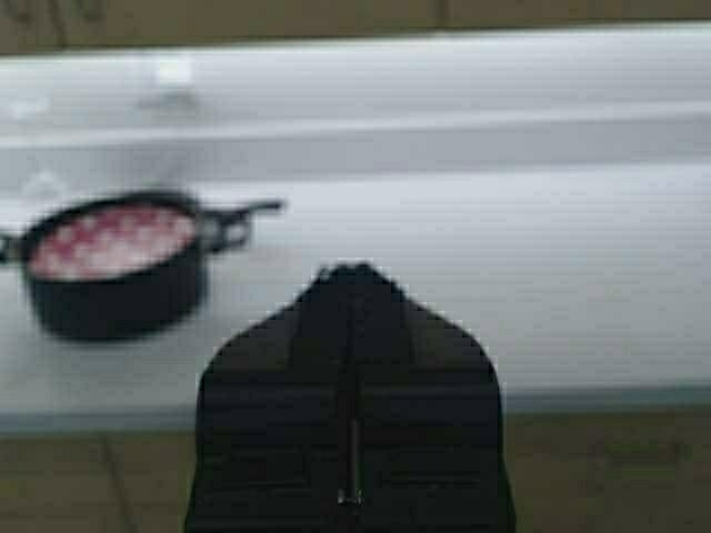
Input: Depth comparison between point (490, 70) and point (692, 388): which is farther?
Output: Point (490, 70) lies farther out.
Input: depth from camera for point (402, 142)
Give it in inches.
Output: 46.5 inches from the camera.
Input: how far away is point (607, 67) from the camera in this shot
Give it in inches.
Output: 44.9 inches from the camera.
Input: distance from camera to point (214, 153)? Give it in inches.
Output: Estimated at 47.0 inches.
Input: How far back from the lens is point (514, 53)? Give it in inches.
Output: The camera is 44.4 inches from point (514, 53).
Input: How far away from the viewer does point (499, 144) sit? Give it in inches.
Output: About 46.6 inches.
